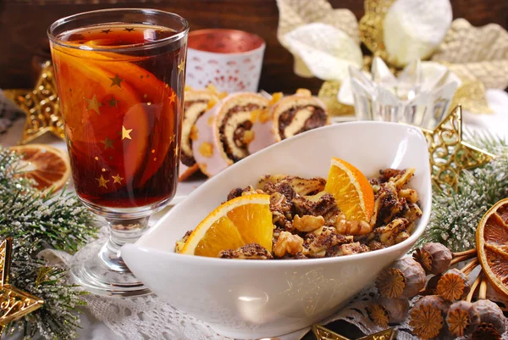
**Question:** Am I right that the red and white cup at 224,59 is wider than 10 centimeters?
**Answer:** No.

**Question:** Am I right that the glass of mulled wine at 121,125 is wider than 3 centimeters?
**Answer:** Yes.

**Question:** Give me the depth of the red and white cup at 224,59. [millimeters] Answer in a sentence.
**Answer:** In camera coordinates, the red and white cup at 224,59 has a depth of 711 millimeters.

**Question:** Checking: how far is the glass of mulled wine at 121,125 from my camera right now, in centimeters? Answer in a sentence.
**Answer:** Looking through the camera, the glass of mulled wine at 121,125 is about 46 centimeters away.

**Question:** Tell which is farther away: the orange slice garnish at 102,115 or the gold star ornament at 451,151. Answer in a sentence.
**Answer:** Given the orange slice garnish at 102,115 and the gold star ornament at 451,151, the farther one from the lens is the gold star ornament.

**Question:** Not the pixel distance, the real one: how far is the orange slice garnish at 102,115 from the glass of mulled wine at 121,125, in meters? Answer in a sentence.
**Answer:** The straight-line distance between the orange slice garnish at 102,115 and the glass of mulled wine at 121,125 is 0.01 meters.

